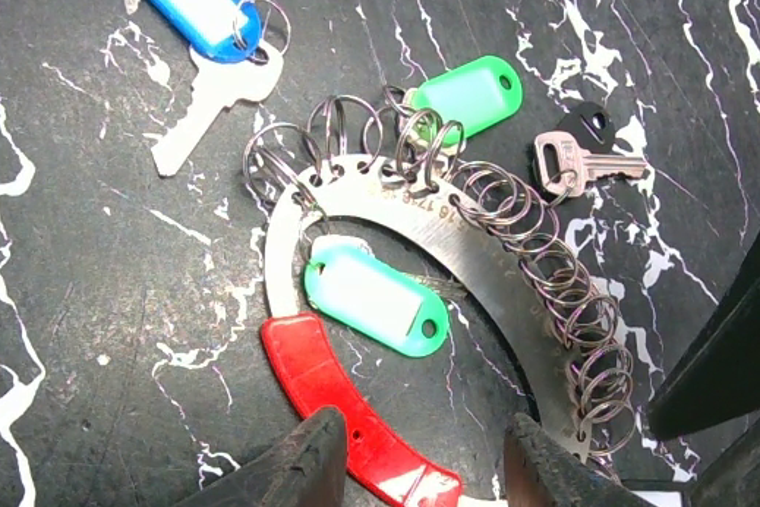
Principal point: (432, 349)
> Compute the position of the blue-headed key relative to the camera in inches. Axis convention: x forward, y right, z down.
(7.1, -2.4, -3.7)
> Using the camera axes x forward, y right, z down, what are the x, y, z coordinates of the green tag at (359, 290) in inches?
(7.5, -0.9, -0.7)
